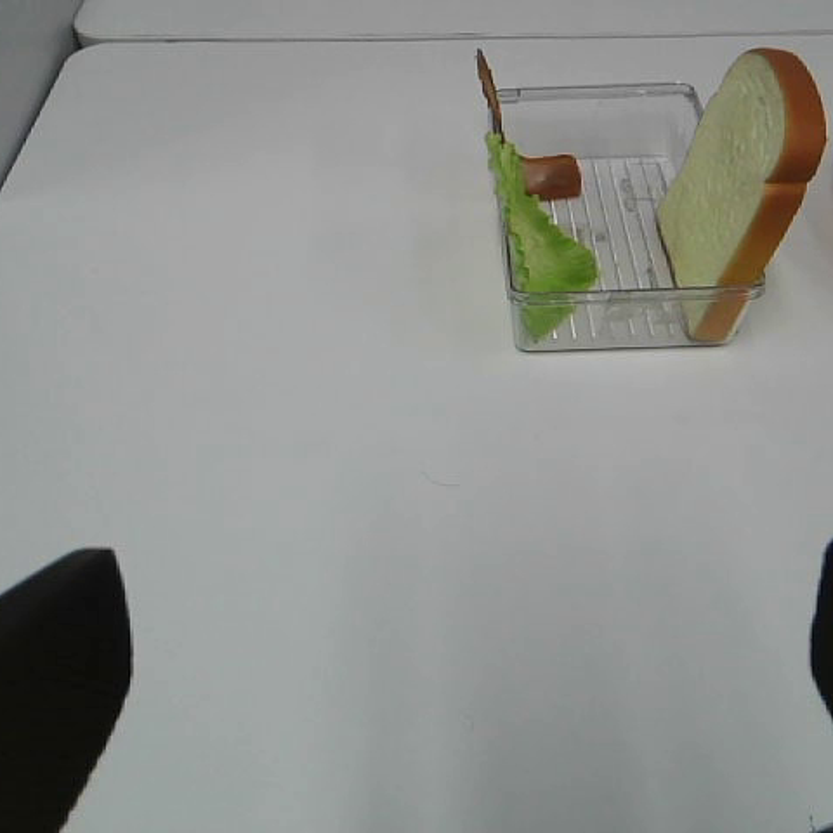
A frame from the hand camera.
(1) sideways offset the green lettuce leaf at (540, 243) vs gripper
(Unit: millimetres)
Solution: 47 mm right
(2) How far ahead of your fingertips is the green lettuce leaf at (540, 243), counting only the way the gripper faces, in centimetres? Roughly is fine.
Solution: 40 cm
